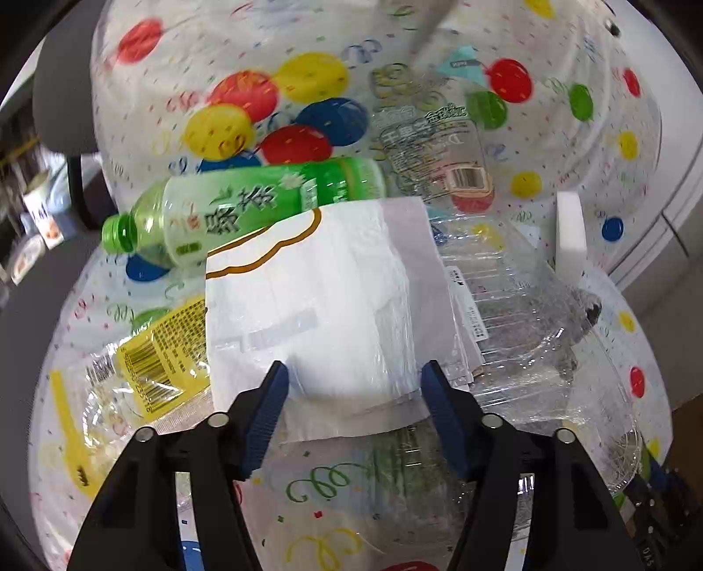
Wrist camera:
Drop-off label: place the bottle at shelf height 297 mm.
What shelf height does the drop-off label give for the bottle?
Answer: The label gives a shelf height of 297 mm.
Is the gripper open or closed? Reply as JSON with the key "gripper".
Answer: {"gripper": "open"}
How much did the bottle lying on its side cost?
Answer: Can't tell from the photo.
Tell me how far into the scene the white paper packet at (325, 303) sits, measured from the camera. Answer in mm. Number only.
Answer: 112
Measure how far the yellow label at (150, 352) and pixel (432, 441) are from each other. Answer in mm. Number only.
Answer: 155
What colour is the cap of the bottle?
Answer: Green.
